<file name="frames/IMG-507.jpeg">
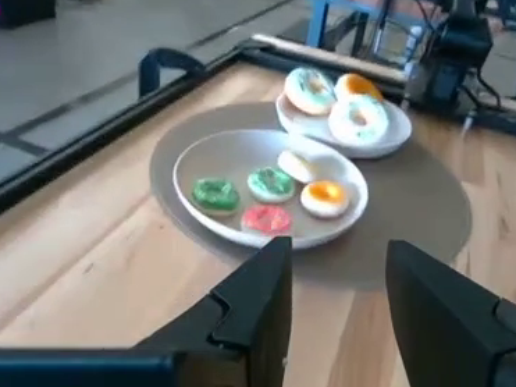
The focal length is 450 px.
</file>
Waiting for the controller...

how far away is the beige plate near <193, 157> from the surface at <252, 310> 17.1 inches
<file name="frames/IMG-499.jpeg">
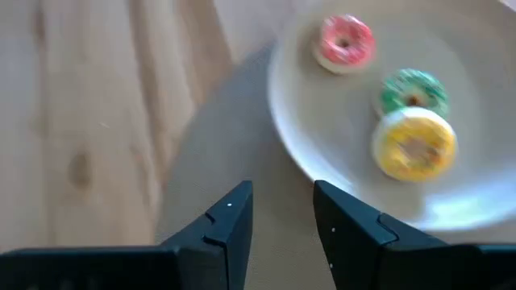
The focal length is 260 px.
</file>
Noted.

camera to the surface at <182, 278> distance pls 1.4 inches
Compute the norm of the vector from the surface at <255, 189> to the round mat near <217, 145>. 1.9 inches
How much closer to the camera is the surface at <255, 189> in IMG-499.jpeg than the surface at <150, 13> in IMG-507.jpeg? 153.2 inches
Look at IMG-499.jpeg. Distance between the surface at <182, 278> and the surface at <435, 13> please 10.4 inches
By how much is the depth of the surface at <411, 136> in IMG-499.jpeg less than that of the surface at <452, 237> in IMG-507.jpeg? 12.0 inches
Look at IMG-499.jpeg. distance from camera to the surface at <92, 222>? 8.1 inches
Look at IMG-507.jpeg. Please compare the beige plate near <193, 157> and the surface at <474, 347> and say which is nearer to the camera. the surface at <474, 347>
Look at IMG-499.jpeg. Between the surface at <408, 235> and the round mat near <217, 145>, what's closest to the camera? the surface at <408, 235>
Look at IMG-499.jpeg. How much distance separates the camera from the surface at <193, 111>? 8.9 inches
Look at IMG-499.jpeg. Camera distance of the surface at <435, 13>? 8.3 inches
